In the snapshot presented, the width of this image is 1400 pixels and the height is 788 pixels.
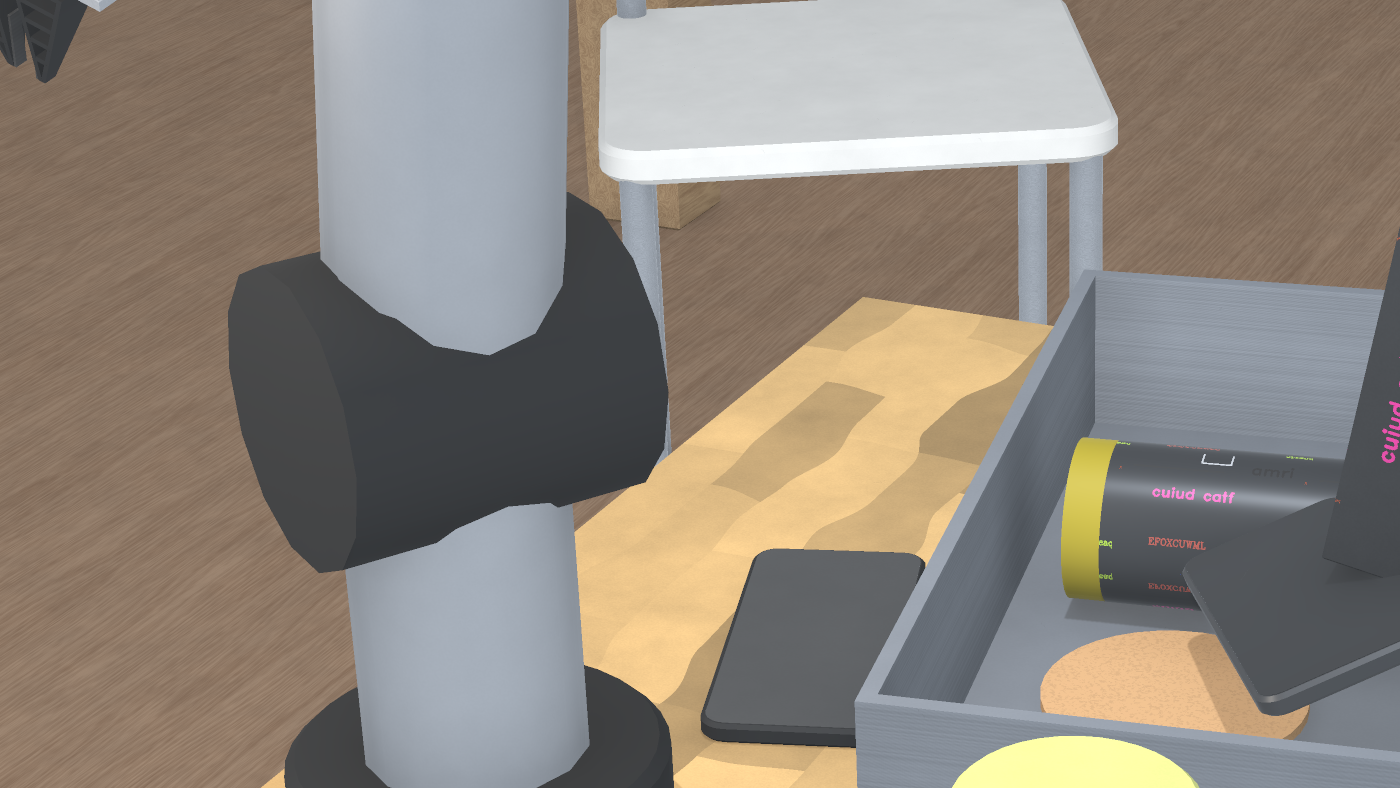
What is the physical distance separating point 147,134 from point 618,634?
3.004 metres

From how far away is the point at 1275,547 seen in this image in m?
1.172

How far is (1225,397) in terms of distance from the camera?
4.566ft

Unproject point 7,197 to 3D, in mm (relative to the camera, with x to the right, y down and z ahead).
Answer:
(-877, -249, 3942)

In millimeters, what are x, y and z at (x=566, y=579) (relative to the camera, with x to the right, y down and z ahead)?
(-46, 64, 1072)

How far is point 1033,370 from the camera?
129.4cm

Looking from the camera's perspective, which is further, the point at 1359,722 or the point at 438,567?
the point at 1359,722

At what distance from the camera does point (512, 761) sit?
3.528 feet

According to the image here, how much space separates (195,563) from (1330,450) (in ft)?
5.791

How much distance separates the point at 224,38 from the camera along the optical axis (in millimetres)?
4529

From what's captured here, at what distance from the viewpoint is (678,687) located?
1216 millimetres

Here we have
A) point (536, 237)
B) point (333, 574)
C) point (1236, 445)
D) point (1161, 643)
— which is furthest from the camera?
point (333, 574)

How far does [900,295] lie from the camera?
11.478ft

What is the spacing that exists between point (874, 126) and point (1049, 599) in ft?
4.592

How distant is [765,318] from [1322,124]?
0.913 m

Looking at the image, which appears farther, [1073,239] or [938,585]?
[1073,239]

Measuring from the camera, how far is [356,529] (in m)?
1.002
